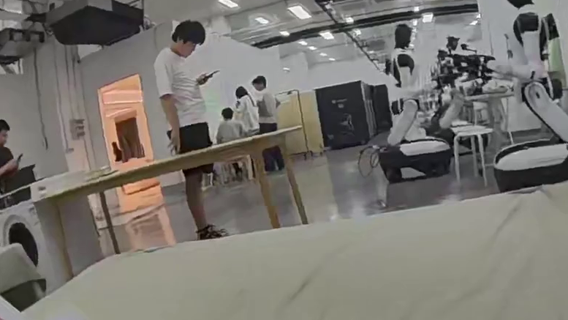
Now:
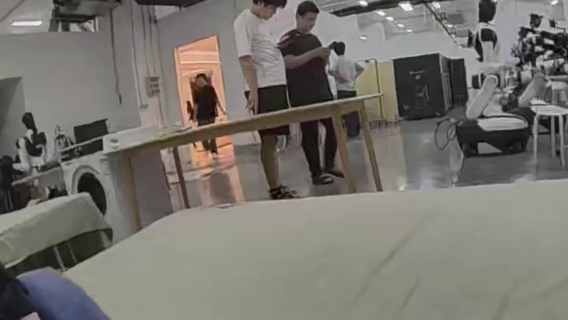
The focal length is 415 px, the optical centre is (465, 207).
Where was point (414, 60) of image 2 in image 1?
[336, 89]
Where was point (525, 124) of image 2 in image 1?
[447, 146]
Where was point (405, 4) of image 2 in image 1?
[326, 32]
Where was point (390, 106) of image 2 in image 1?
[315, 137]
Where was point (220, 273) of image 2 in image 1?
[147, 316]
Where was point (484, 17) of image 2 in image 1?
[400, 42]
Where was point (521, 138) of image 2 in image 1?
[443, 160]
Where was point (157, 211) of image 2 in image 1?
[88, 258]
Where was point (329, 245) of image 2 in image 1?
[248, 281]
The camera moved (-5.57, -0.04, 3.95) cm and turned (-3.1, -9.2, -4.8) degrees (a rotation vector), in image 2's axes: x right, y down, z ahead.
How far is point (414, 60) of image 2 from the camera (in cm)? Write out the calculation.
Same point in image 1: (336, 89)
Lens distortion: too large to triangulate
Estimated depth ≈ 741.9 cm
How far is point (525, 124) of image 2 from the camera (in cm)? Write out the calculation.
Same point in image 1: (447, 146)
Lens distortion: small
With the camera's turn undone = (447, 146) rotated by (3.1, 9.2, 4.8) degrees = (520, 124)
Shift in x = 520 − 525 = -5 px, too small to triangulate
Estimated depth ≈ 392.6 cm
